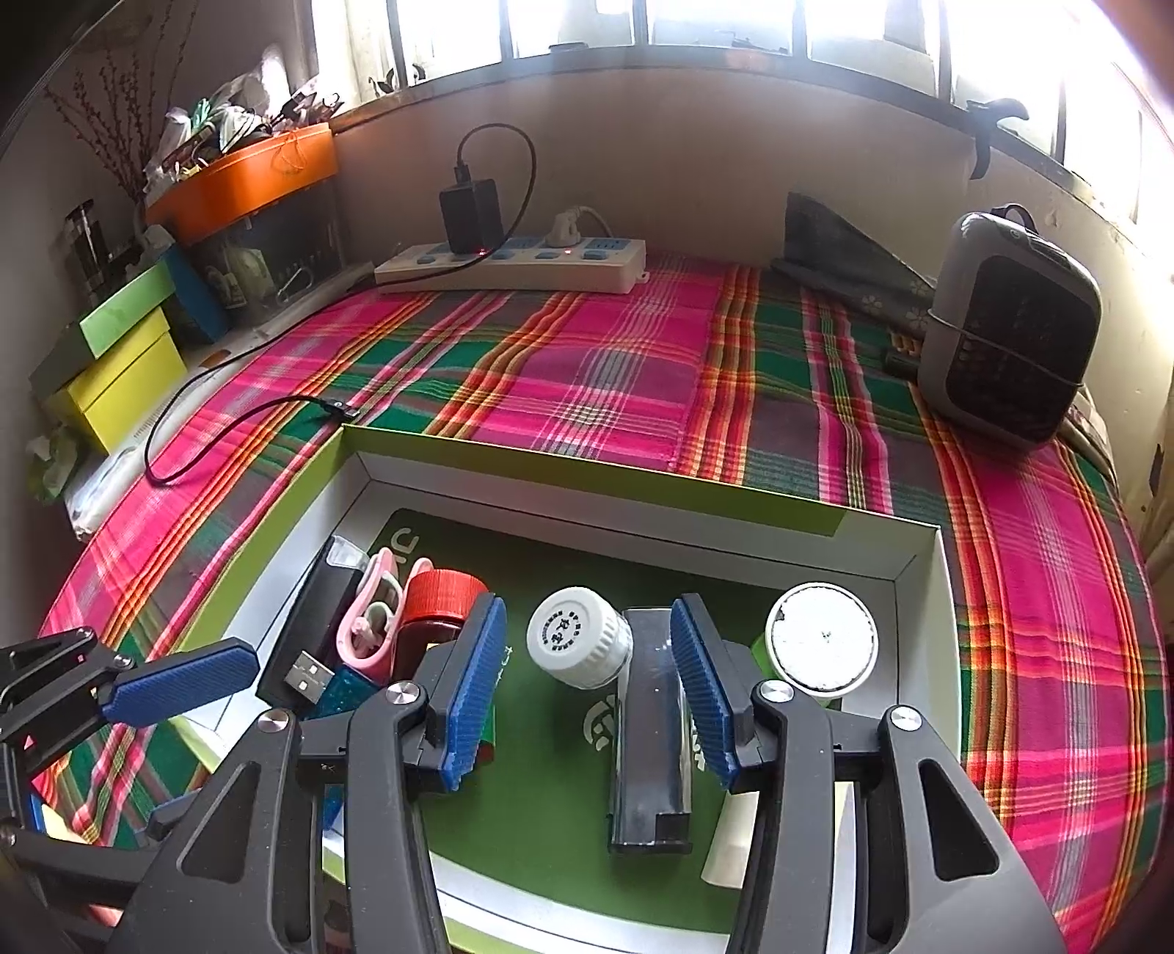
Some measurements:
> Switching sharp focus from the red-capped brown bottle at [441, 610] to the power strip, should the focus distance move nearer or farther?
farther
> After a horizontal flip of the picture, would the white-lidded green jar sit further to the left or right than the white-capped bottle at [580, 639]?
left
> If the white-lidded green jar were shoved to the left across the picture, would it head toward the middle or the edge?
the middle
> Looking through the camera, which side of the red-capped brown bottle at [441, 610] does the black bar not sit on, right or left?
left
